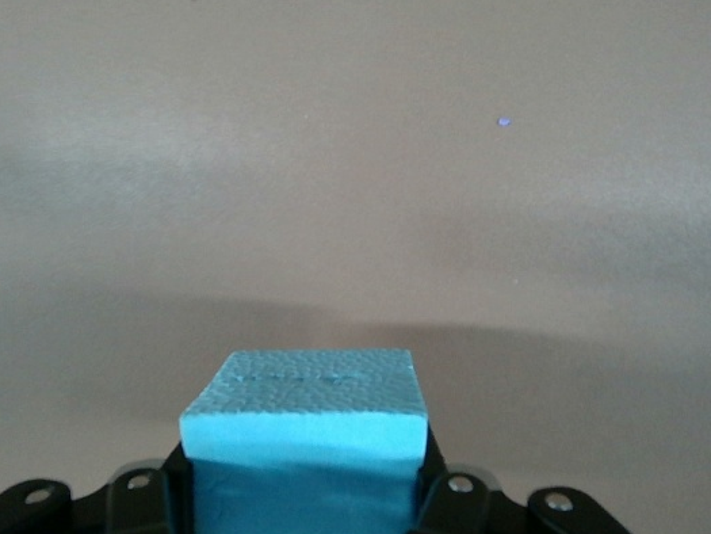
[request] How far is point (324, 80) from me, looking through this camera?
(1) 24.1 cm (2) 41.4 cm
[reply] 1
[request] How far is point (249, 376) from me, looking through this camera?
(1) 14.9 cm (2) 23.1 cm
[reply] 1
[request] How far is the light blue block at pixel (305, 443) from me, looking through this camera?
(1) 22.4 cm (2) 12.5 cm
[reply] 2
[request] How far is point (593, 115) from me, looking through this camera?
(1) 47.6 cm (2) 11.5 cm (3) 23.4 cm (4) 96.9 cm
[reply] 3
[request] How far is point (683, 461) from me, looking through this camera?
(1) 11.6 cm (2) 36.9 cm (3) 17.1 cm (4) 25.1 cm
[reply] 4
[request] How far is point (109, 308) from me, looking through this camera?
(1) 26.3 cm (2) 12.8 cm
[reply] 1
